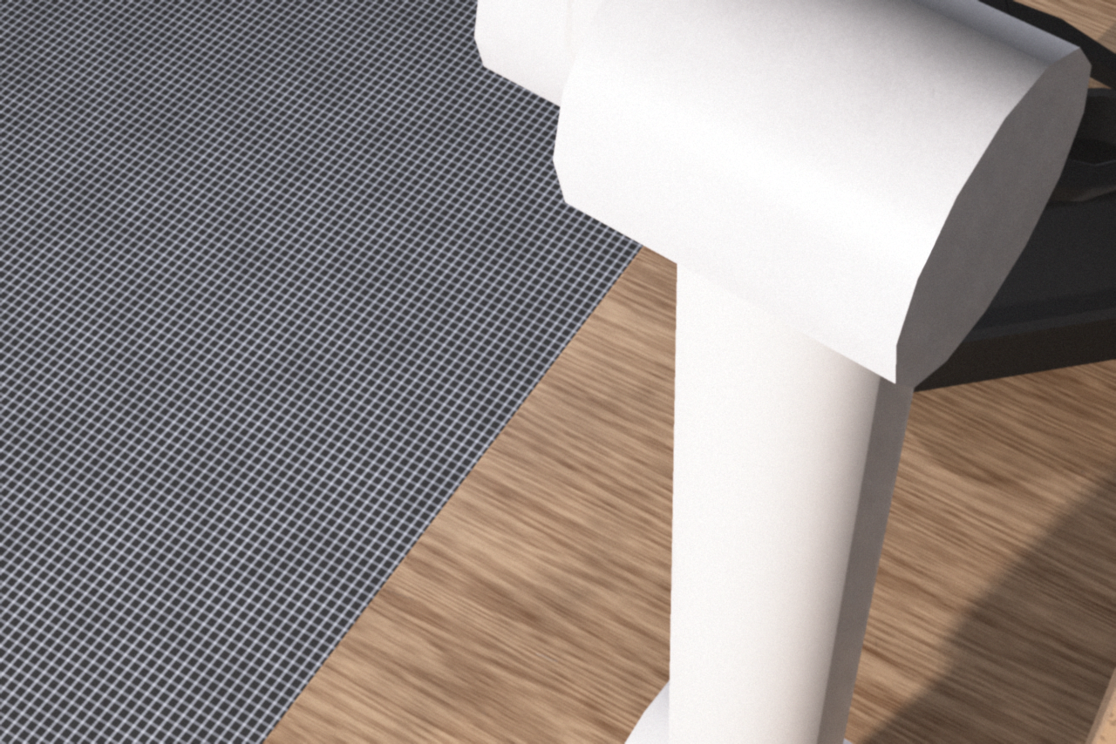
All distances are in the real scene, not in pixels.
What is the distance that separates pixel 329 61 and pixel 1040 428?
5.470 feet

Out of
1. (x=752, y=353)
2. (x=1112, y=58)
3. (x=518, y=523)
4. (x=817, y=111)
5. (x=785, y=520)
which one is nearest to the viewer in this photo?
(x=817, y=111)

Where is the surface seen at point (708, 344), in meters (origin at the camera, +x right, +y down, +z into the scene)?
(0.036, -0.007, 0.463)

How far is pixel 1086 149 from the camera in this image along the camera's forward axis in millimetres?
1165

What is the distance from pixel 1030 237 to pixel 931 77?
76.7 centimetres

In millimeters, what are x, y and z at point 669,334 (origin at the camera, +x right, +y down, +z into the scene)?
(63, -22, 1087)

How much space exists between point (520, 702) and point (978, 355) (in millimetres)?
317

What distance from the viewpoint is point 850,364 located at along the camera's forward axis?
0.451 metres

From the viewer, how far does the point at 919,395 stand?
1.059 m

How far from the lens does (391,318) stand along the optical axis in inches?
89.92

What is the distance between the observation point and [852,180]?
1.263 feet

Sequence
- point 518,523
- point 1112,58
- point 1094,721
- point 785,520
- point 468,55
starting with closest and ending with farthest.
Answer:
1. point 785,520
2. point 1112,58
3. point 1094,721
4. point 518,523
5. point 468,55

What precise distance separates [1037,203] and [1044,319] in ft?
2.037

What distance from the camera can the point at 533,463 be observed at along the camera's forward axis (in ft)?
3.396

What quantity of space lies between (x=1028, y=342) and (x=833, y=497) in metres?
0.574

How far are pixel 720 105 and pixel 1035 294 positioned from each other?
0.741m

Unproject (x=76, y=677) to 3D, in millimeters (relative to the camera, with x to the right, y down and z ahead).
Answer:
(-503, 319, 2001)

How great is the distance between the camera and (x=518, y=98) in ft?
8.211

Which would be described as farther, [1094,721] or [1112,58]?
[1094,721]

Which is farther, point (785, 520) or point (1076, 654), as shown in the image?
point (1076, 654)

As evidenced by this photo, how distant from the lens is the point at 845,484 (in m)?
0.497

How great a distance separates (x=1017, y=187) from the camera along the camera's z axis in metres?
0.415
